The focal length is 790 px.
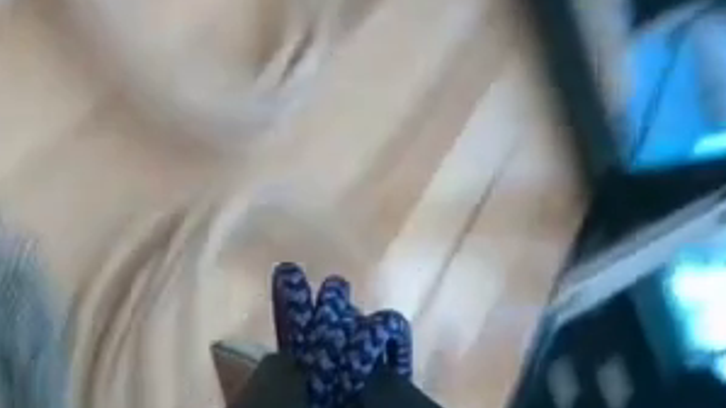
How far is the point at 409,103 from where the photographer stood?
16.09 inches

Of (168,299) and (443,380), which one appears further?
(443,380)

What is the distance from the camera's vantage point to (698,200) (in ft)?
1.853

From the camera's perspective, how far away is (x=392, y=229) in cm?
37.9

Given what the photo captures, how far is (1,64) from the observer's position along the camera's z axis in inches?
8.43

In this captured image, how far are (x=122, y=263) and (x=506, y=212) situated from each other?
298 mm

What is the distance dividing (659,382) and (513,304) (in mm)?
259

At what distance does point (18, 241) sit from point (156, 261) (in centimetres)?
5.2

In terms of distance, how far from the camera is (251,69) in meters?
0.307

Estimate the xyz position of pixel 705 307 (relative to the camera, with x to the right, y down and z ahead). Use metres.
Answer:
(0.278, 0.086, 0.683)

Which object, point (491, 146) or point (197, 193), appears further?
point (491, 146)

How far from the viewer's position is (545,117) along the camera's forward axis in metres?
0.565

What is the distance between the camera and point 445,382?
40.3 centimetres

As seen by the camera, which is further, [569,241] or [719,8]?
[569,241]

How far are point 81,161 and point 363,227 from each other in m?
0.153

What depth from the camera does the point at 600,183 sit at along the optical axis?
0.606 m

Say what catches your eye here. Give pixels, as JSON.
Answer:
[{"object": "blue braided cable", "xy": [319, 355]}]

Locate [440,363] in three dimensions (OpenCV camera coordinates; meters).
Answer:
(0.038, 0.081, 0.401)
